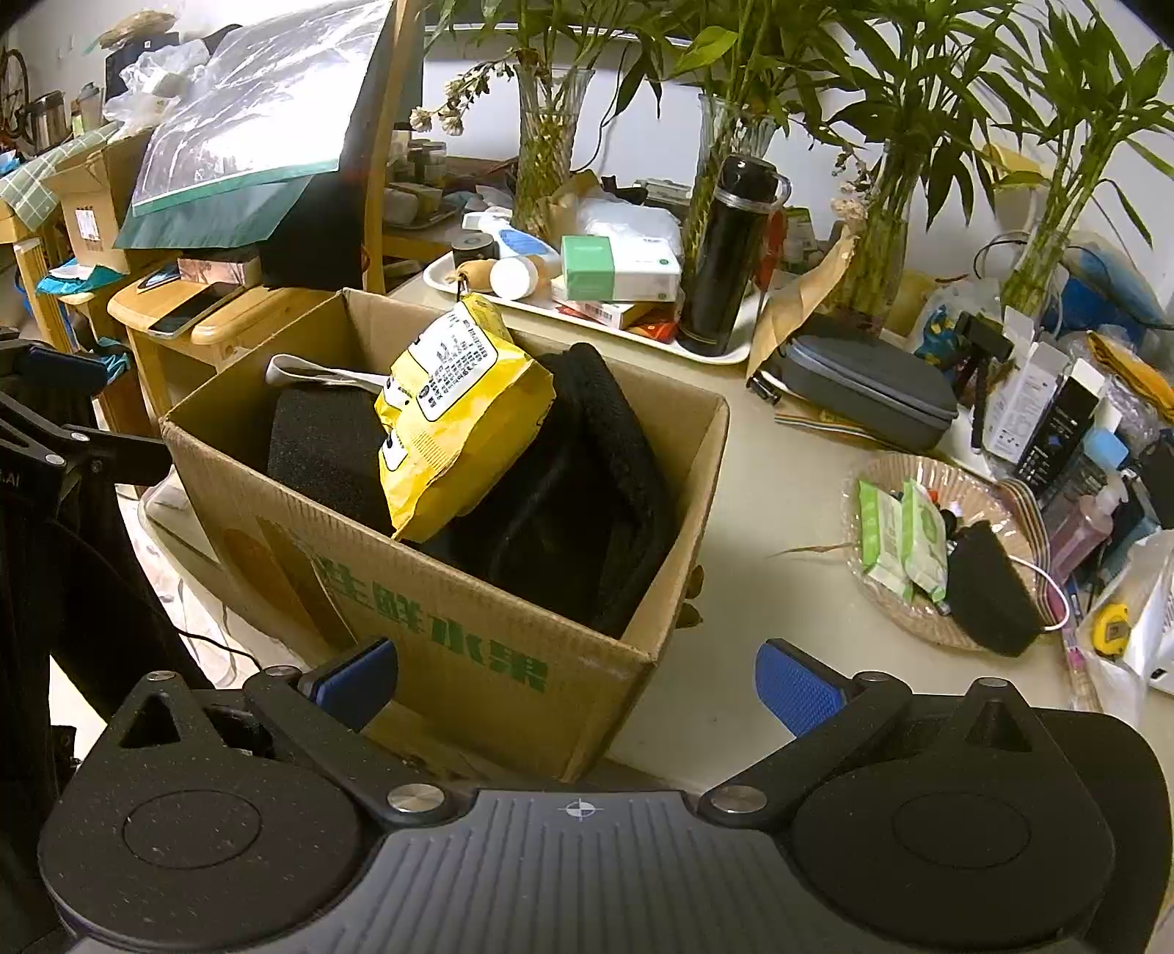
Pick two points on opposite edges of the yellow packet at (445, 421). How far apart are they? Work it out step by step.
Physical span ≈ 7.7 cm
Opposite edges: (384, 491), (514, 344)
Span in pixels = sqrt((514 - 384)^2 + (491 - 344)^2) = 196 px
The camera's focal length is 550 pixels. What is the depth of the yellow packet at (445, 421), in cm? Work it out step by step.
Distance = focal length * physical span / span in pixels = 550 * 7.7 / 196 = 21.6 cm
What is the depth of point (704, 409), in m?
0.287
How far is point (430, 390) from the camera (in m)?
0.212
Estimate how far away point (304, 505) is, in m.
0.195
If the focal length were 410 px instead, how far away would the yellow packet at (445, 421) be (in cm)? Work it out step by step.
Distance = focal length * physical span / span in pixels = 410 * 7.7 / 196 = 16.1 cm
